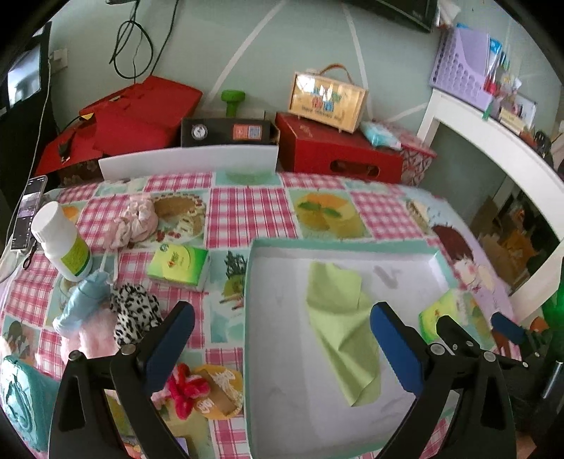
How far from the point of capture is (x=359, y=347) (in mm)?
185

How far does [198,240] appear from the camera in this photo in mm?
264

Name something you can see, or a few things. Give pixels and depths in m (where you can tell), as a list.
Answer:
- blue soft toy (82, 300)
- light green cloth (343, 328): 0.180 m
- wooden case (328, 99): 0.477 m
- white bottle (61, 244)
- green box (179, 265): 0.211 m
- black-and-white spotted cloth (135, 313): 0.147 m

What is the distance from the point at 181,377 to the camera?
0.426ft

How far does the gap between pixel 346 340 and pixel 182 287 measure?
0.174 metres

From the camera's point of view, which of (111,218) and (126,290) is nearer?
(126,290)

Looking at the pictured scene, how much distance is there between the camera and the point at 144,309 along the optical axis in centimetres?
15.7

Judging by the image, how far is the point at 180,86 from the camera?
1.474 ft

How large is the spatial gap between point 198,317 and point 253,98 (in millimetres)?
640

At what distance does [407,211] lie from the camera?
1.262 ft

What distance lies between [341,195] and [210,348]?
1.053 ft

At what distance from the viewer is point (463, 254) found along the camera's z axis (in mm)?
322

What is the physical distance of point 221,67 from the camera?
468 mm

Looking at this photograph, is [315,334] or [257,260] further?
[257,260]

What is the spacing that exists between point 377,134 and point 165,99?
21.97 inches

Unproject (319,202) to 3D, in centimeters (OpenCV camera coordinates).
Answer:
(6.2, -6.7, 35.0)

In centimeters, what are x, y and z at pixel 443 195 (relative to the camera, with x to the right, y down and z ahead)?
(93.3, -27.2, 96.5)

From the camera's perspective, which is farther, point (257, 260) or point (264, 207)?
point (264, 207)
